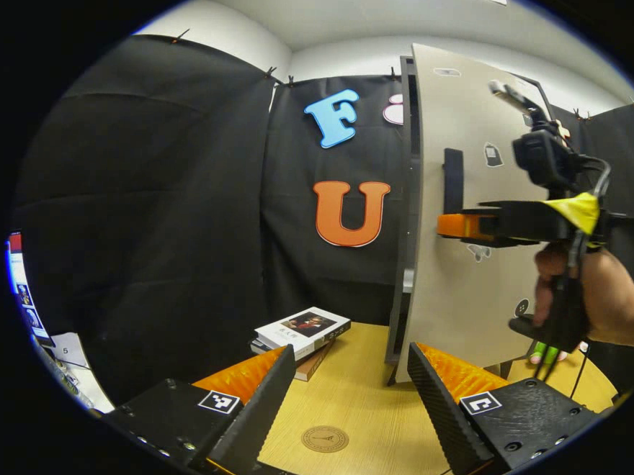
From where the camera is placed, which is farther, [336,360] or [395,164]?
[395,164]

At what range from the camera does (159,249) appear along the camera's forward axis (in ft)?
2.40

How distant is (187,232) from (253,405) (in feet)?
2.88

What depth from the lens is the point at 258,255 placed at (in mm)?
1010

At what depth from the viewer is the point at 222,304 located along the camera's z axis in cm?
91.0

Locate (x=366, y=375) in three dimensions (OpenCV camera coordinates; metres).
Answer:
(0.119, 0.432, 0.520)

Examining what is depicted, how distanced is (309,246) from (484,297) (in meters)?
0.77

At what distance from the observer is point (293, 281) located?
1021 millimetres

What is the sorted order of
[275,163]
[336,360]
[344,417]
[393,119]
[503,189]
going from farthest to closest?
[275,163]
[393,119]
[336,360]
[344,417]
[503,189]

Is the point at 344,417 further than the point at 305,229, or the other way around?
the point at 305,229

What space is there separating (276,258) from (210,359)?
25.51 inches

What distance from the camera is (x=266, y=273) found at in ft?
3.45

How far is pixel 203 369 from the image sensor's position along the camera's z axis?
832 mm

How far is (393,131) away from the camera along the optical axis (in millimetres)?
862

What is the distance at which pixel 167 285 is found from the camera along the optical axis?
756mm

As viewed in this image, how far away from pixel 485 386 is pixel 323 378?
569 millimetres

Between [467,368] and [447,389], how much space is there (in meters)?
0.03

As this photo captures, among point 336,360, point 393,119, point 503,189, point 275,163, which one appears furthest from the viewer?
point 275,163

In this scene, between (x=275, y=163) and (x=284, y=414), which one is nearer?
(x=284, y=414)

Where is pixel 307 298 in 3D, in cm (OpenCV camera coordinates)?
(-4.6, 30.6, 99.7)

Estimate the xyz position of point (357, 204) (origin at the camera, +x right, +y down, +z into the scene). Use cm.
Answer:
(16.2, -15.5, 91.2)

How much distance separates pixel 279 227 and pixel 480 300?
86.2 centimetres

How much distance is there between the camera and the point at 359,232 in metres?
0.91
